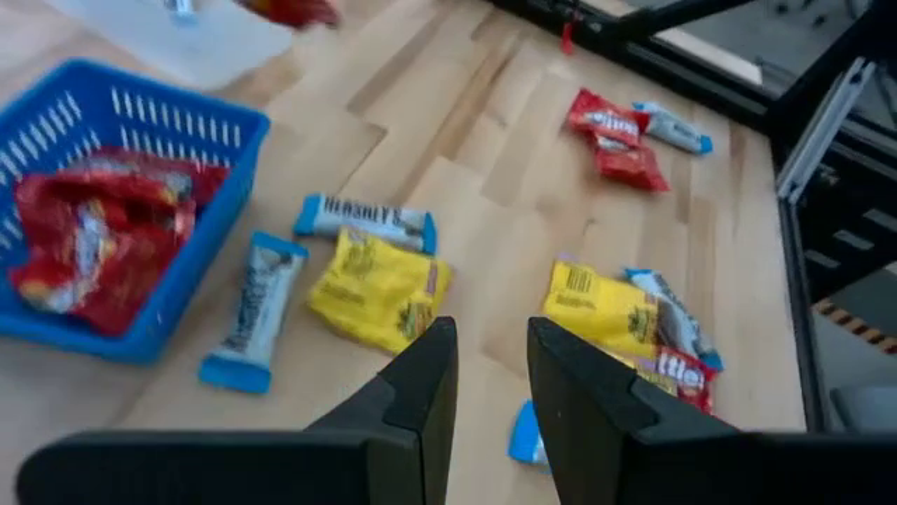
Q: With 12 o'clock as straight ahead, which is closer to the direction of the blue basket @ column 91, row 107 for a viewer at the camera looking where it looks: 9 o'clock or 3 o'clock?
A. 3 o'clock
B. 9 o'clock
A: B
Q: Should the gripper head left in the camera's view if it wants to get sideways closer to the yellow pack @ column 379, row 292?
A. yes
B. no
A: A
